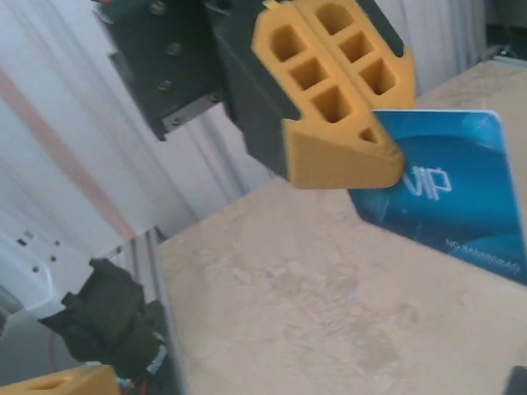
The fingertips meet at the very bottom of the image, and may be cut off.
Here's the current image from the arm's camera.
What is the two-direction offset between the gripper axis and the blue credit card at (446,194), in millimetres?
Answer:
Right: 39 mm, up: 30 mm.
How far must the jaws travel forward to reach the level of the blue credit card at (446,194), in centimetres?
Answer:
4.5 cm.
